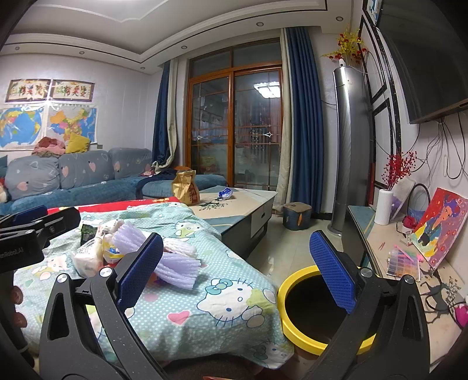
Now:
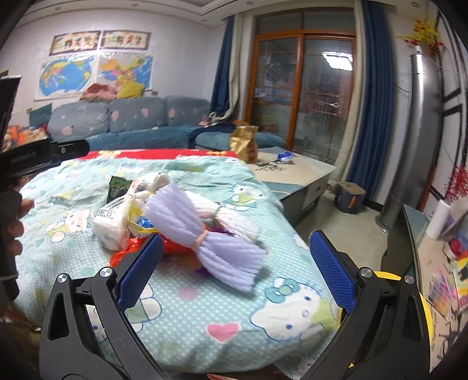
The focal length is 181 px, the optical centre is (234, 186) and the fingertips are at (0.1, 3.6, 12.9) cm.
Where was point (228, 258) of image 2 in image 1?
[173, 267]
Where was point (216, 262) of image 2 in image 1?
[164, 270]
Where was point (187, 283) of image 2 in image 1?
[149, 291]
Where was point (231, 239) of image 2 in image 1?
[173, 254]
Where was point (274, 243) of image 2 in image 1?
[211, 258]
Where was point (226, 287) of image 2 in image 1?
[176, 289]
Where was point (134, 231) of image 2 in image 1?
[107, 257]
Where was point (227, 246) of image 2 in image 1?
[171, 259]
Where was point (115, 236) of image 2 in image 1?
[93, 266]
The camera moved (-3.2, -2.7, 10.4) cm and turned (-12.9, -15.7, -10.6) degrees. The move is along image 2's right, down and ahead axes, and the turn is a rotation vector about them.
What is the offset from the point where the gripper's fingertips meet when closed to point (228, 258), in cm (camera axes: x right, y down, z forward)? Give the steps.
In image 1: (173, 267)
Lens distortion: too large to triangulate
Estimated depth ≈ 20.1 cm
Right of the camera ≈ -0.6 cm
Down from the camera ≈ 8.5 cm
Offset = (right, down, depth) - fingertips = (-0.6, 8.5, 20.1) - (0.1, 3.6, 12.9) = (-0.7, 4.9, 7.2) cm
Between the fingers? no
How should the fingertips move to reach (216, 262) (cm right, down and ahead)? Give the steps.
In image 1: (164, 270)
Lens distortion: too large to triangulate
Estimated depth ≈ 19.7 cm
Right of the camera ≈ -2.1 cm
Down from the camera ≈ 8.9 cm
Offset = (right, down, depth) - fingertips = (-2.1, 8.9, 19.7) - (0.1, 3.6, 12.9) = (-2.2, 5.3, 6.8) cm
Between the fingers? no
